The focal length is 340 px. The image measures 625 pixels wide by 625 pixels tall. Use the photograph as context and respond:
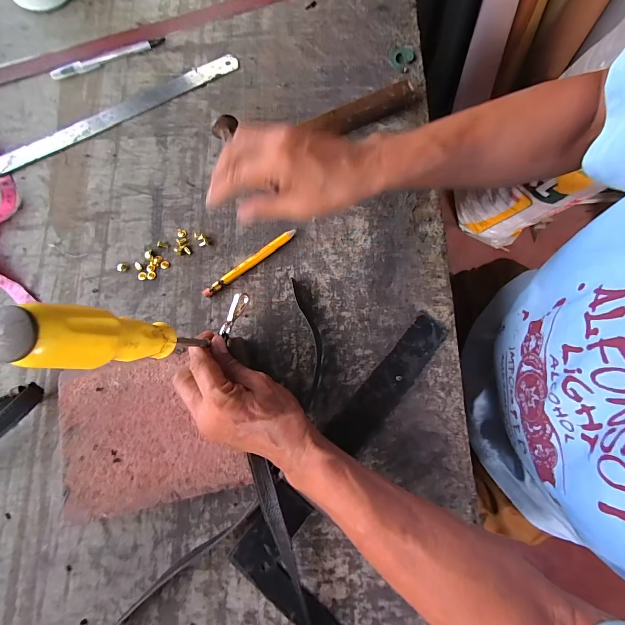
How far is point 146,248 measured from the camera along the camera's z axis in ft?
1.28

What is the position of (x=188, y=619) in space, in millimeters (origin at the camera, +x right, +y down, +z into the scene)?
(-111, 276, 304)

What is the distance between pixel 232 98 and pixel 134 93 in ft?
0.41

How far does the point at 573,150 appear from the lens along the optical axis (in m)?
0.30

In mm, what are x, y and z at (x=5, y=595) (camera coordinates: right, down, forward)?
(-281, 260, 315)

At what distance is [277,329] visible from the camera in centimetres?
36.1

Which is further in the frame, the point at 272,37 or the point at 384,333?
the point at 272,37

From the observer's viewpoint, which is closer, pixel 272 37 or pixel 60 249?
pixel 60 249

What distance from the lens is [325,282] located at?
37.3 centimetres

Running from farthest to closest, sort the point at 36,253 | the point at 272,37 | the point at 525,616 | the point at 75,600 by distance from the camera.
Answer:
the point at 272,37 → the point at 36,253 → the point at 75,600 → the point at 525,616

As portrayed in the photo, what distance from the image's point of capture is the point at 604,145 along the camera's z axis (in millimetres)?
264

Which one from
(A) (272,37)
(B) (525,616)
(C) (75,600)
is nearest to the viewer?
(B) (525,616)

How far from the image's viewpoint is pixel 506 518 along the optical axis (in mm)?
429

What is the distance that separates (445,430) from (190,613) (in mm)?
289

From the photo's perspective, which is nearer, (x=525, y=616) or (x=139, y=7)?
(x=525, y=616)

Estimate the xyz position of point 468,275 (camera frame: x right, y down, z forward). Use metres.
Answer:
(0.263, -0.061, 0.557)

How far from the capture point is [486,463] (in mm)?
438

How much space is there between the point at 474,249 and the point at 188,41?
126.0 centimetres

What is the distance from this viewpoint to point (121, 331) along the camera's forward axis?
0.542 ft

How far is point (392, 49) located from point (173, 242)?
0.38 meters

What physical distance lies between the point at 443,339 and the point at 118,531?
37.0 centimetres

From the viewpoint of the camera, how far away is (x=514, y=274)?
1.683ft

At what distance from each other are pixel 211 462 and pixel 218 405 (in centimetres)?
9.6
